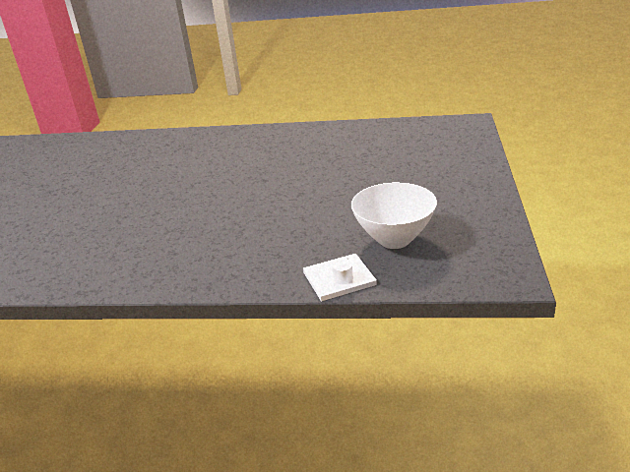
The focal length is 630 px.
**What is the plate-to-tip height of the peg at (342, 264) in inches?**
1.0

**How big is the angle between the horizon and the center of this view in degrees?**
32

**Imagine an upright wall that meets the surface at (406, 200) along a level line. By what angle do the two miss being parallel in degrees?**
28

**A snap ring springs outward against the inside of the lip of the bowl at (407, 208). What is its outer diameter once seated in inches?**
5.1

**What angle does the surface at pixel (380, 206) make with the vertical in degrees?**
31

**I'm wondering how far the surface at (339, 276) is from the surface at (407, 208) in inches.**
7.9

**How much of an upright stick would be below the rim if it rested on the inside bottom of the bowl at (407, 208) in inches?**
2.7

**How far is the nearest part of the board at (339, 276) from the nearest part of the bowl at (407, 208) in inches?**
1.5

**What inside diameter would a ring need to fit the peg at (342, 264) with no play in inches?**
1.2

